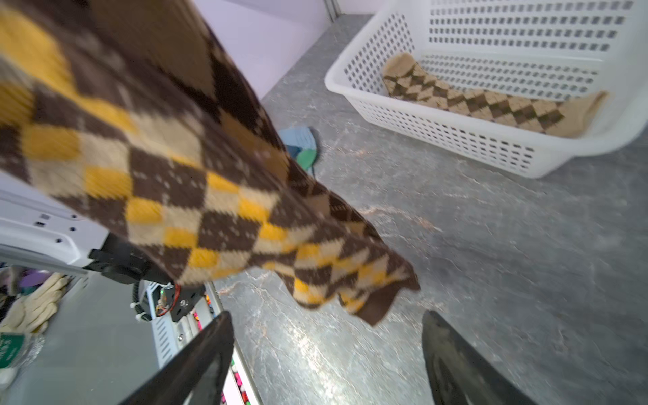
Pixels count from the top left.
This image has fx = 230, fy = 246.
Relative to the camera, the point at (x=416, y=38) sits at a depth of 0.44 m.
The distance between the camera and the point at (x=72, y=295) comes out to 0.59 m.
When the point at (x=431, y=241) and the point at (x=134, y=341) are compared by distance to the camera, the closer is the point at (x=431, y=241).
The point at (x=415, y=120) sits 0.30 m from the camera.
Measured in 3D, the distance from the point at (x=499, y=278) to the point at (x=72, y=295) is 0.92 m.
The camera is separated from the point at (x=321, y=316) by 0.30 m.
